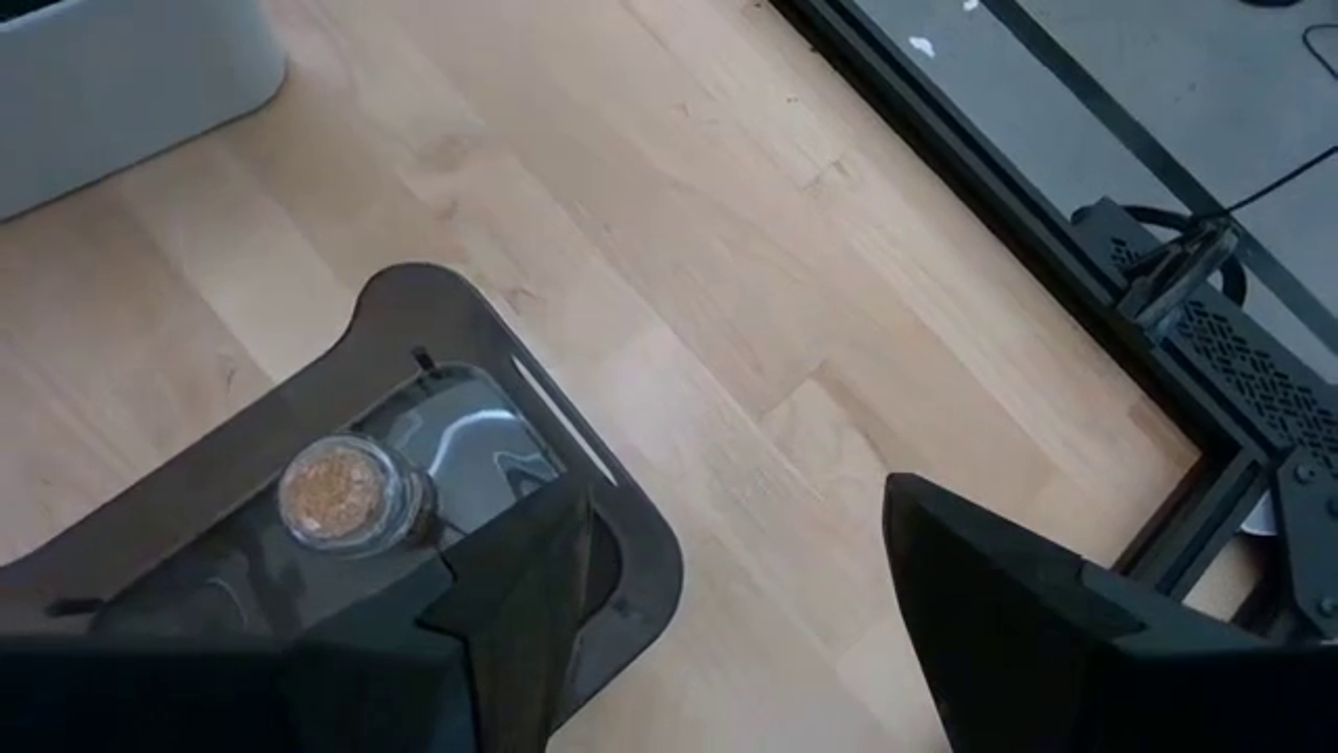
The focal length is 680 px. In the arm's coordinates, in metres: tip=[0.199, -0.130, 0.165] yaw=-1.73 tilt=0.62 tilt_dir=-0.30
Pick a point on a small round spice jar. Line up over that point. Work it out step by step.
Small round spice jar: at (356, 494)
Spot straight below the gripper: (657, 536)
Error right in the image ~ -0.099 m
Error up in the image ~ 0.009 m
Image right, in the arm's axes = (cos(yaw), sin(yaw)) = (cos(-1.73), sin(-1.73)) = (-0.159, -0.987)
Image up, in the arm's axes = (-sin(yaw), cos(yaw)) = (0.987, -0.159)
Move = error right * image right + error up * image up = -0.099 * (-0.159, -0.987) + 0.009 * (0.987, -0.159) = (0.025, 0.096) m
Goal = tip + move = (0.199, -0.130) + (0.025, 0.096) = (0.224, -0.034) m
Length of the move = sqrt(0.025**2 + 0.096**2) = 0.099 m
Lined up already (within 0.02 m)? 0.099 >= 0.02, so no
